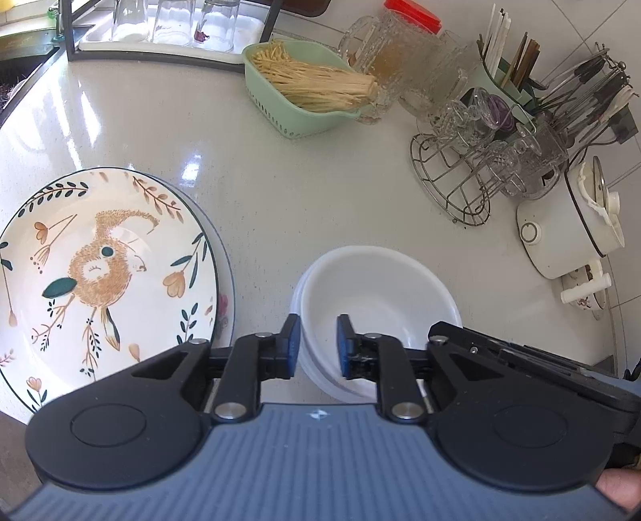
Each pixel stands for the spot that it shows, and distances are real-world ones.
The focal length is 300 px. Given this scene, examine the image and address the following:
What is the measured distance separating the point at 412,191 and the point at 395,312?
0.655 ft

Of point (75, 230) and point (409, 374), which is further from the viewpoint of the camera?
point (75, 230)

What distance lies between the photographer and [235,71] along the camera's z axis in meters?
0.332

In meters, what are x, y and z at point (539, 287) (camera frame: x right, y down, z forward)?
(0.388, 0.062, 0.427)

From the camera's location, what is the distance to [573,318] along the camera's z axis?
0.462 metres

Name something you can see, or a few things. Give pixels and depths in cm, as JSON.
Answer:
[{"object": "flower-and-bird patterned plate", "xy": [100, 273], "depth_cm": 16.7}, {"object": "white cooker", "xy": [561, 232], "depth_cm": 37.4}, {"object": "white bowl", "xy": [376, 296], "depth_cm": 22.2}]

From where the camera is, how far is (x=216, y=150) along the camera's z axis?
27.7 centimetres

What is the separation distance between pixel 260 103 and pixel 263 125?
0.087ft

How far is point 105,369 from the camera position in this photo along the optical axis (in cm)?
14.5

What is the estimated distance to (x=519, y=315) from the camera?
1.222 feet

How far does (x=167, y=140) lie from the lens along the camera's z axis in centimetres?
25.9

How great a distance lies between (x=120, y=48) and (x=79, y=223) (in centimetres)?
28.1

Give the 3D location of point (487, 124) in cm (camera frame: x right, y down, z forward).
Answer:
(21.6, -16.4, 31.8)

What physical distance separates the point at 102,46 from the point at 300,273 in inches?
16.16

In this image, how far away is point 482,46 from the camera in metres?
0.354

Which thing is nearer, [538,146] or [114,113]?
[114,113]

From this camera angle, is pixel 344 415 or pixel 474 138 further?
pixel 474 138

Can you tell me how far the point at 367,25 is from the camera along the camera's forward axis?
0.318 metres
